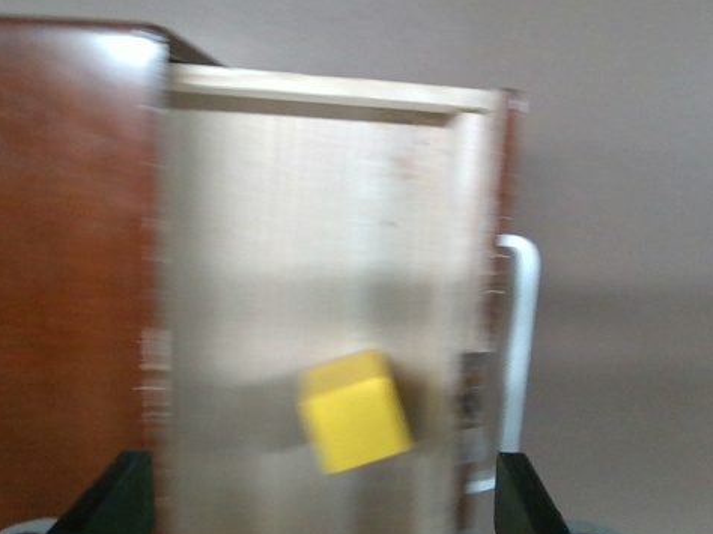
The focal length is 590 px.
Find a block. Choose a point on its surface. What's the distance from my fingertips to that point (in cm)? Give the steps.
Where the fingertips would meet: at (326, 466), depth ≈ 16.4 cm
Block: at (349, 405), depth ≈ 33.9 cm
Forward = object depth - fingertip depth = 33.9 - 16.4 = 17.5 cm
Right of the fingertips ≈ 0.3 cm
Down from the fingertips ≈ 3.1 cm
Straight-line distance = √(forward² + right² + down²) = √(17.5² + 0.3² + 3.1²) = 17.8 cm
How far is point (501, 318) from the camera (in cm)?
49.6
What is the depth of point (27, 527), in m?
0.26
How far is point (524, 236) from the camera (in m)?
0.49
